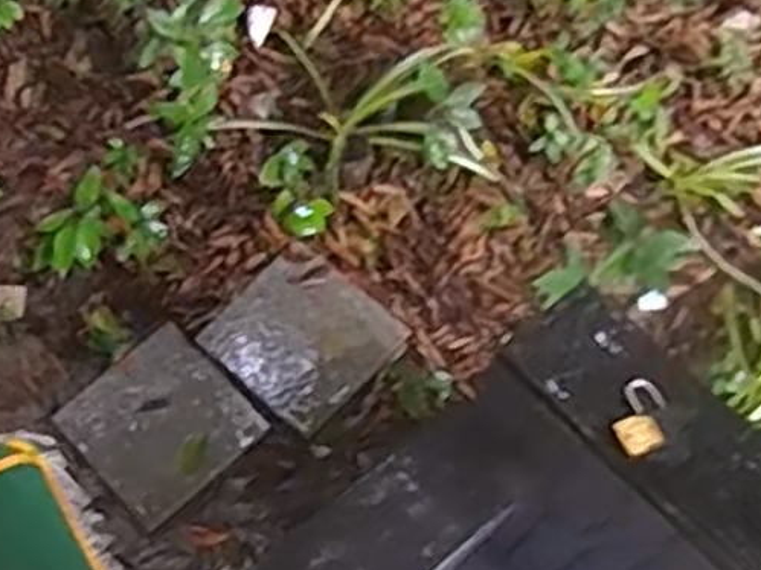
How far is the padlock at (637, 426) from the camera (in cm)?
84.9
